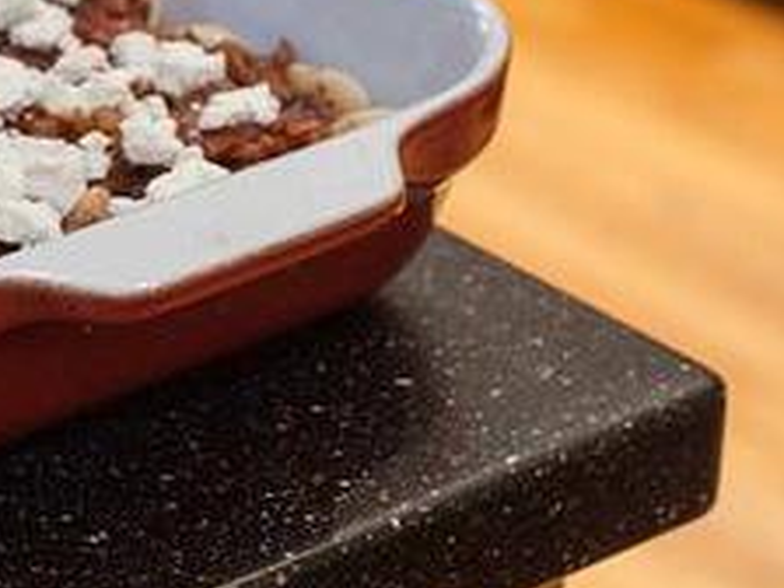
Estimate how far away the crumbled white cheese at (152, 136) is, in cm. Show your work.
Opposite edges: (153, 96), (152, 166)
Physical span ≈ 2.3 cm
Apparent span = √((153 - 152)² + (166 - 96)²) = 70 px
Focal length ≈ 5080 px
Distance = focal length · physical span / apparent span = 5080 · 2.3 / 70 = 166.9 cm
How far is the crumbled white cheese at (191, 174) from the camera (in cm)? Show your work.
Opposite edges: (144, 198), (224, 167)
Physical span ≈ 2.7 cm
Apparent span = √((224 - 144)² + (198 - 167)²) = 86 px
Distance = focal length · physical span / apparent span = 5080 · 2.7 / 86 = 159.5 cm
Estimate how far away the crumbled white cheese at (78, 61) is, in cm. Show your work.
Opposite edges: (50, 68), (107, 67)
Physical span ≈ 1.9 cm
Apparent span = √((107 - 50)² + (68 - 67)²) = 57 px
Distance = focal length · physical span / apparent span = 5080 · 1.9 / 57 = 169.3 cm
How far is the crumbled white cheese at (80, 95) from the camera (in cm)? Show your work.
Opposite edges: (38, 99), (132, 90)
Physical span ≈ 3.1 cm
Apparent span = √((132 - 38)² + (99 - 90)²) = 94 px
Distance = focal length · physical span / apparent span = 5080 · 3.1 / 94 = 167.5 cm
